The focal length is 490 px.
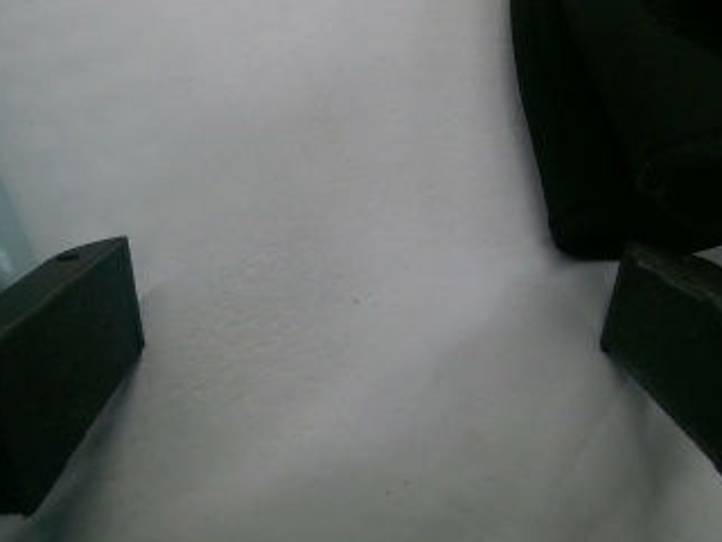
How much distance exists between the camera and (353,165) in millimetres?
114

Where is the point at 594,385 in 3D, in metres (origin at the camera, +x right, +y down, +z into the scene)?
(0.045, 0.022, 0.096)

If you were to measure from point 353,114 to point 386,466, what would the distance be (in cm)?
8.0

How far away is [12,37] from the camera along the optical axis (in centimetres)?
12.5

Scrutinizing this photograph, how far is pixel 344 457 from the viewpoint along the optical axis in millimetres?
88

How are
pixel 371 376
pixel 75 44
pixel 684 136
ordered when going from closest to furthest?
pixel 684 136 → pixel 371 376 → pixel 75 44

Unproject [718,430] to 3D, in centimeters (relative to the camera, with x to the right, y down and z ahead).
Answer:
(4.7, 2.1, 6.7)

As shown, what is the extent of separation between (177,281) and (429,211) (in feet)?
0.186

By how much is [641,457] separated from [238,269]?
8.5 centimetres

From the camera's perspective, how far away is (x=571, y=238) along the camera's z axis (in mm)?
103

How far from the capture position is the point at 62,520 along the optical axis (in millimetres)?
82

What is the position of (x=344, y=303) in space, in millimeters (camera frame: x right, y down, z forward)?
(-4, 7, 100)

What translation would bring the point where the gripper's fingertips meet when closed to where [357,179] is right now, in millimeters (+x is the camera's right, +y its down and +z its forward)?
(-6, -23, 1)

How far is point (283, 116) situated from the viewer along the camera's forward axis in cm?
11.9

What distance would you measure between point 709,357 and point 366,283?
0.191ft

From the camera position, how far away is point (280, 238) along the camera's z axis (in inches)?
4.15

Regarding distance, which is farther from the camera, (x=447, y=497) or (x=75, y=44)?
(x=75, y=44)

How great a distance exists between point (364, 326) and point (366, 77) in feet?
0.216

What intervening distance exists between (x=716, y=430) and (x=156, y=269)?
99 millimetres

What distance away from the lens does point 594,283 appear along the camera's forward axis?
4.15 inches

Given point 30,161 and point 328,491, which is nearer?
point 328,491

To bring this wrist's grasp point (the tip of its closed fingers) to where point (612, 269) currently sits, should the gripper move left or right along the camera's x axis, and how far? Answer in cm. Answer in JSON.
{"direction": "right", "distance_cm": 4.8}

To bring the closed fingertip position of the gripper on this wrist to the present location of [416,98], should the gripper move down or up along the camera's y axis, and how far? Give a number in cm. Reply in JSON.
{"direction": "up", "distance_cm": 4.5}

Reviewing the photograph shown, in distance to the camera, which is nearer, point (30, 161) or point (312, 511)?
point (312, 511)

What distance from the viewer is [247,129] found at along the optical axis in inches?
4.58

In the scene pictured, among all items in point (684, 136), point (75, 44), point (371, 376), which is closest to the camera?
point (684, 136)

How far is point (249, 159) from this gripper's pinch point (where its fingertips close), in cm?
4.2
